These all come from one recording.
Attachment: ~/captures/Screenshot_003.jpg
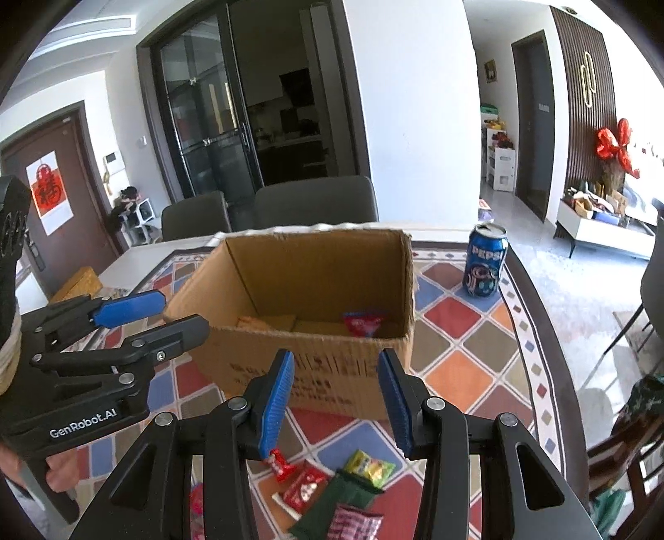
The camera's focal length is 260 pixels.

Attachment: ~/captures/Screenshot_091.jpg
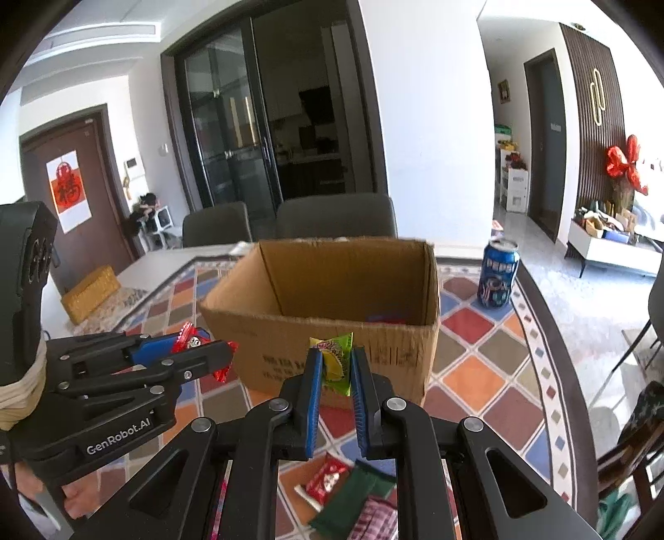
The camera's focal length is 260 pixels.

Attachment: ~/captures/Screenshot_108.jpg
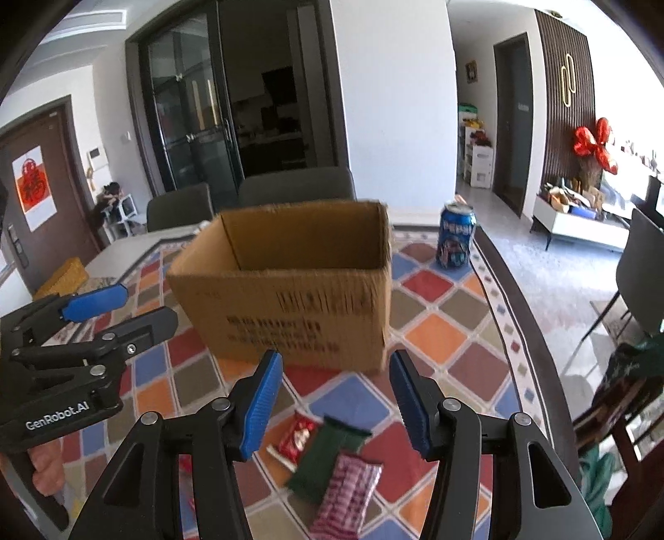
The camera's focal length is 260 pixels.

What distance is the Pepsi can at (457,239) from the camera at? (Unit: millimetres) 377 mm.
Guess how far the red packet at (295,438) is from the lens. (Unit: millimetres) 213 mm.
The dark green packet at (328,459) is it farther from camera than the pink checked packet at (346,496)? Yes.
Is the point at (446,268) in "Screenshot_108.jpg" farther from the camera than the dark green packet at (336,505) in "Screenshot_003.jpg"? Yes.
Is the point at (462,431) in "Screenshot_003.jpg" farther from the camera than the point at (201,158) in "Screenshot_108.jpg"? No.
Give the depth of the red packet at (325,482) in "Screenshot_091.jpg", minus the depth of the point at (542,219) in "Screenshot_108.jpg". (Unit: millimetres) -1474 mm.
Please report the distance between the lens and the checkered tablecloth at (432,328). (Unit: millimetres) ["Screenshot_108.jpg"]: 326 mm.
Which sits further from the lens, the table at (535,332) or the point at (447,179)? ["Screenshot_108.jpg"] The point at (447,179).
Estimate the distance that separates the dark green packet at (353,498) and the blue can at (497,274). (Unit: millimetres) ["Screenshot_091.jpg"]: 359 mm.
